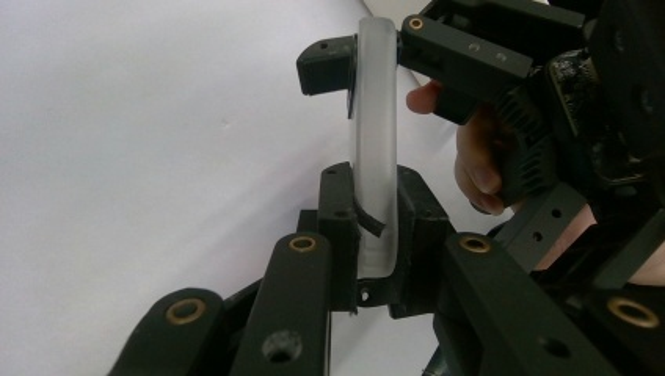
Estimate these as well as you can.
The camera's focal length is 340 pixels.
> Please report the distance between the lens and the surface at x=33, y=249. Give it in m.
0.171 metres
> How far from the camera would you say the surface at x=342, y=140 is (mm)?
277 millimetres
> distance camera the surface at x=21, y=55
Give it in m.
0.183 metres
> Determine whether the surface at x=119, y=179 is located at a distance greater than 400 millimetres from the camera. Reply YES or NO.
NO
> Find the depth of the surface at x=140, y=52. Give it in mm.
213 millimetres
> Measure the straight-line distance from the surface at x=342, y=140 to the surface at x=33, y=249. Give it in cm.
20.4 centimetres
